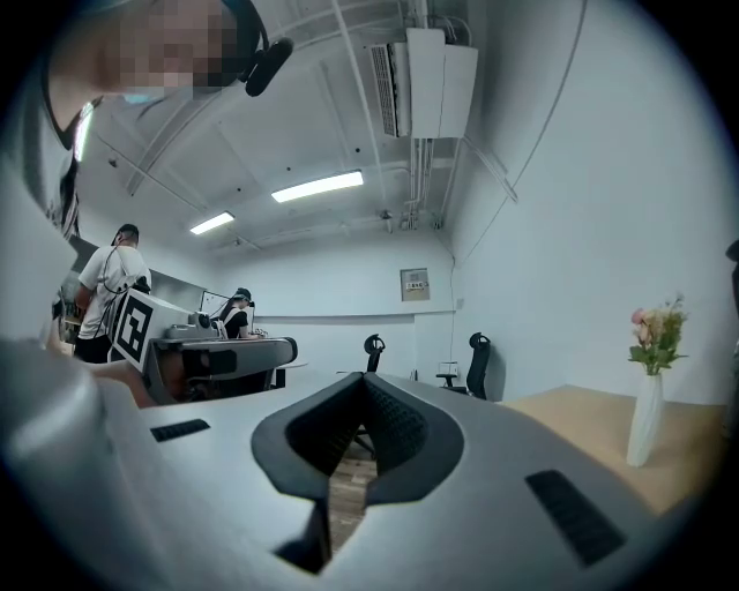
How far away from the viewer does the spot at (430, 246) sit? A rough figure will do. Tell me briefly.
The depth of the spot at (430, 246) is 307 cm.
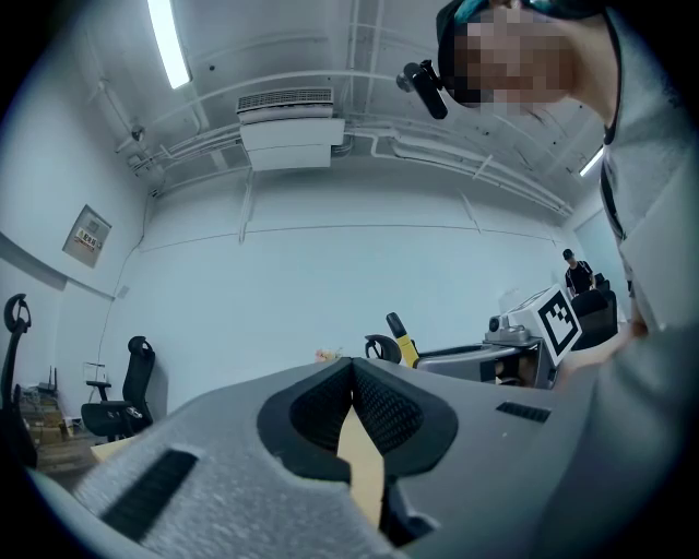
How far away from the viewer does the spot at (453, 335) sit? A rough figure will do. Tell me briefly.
The depth of the spot at (453, 335) is 122 cm.
